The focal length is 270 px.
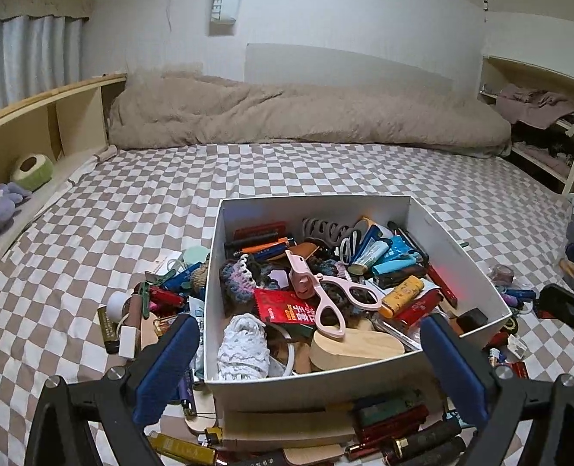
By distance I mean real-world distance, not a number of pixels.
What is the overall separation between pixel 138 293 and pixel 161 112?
0.786 meters

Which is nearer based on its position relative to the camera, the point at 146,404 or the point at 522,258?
the point at 146,404

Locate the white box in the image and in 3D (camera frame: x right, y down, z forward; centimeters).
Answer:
(453, 247), at (22.2, 1.8, 30.5)

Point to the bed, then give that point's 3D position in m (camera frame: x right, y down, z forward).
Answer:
[353, 174], at (0.192, -0.173, 0.743)

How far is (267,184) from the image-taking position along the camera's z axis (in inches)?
25.86

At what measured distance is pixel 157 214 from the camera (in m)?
0.532

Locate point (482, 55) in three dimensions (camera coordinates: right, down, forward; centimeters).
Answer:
(118.5, -114.0, 102.8)

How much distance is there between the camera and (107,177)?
2.117ft

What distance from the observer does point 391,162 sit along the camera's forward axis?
2.829 ft

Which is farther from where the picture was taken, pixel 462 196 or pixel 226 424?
pixel 462 196

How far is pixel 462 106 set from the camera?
106.8cm

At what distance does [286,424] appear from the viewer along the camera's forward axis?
196 millimetres

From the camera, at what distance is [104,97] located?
2.629 ft

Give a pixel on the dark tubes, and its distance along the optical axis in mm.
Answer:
(424,445), 170 mm

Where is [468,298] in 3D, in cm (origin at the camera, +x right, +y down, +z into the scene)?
(22.8, 8.3, 27.1)

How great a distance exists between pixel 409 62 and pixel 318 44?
0.507 meters

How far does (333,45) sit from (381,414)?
137.0 cm

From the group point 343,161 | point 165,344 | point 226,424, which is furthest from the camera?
point 343,161

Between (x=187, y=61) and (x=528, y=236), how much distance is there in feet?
4.827

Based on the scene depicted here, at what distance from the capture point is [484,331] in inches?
7.66
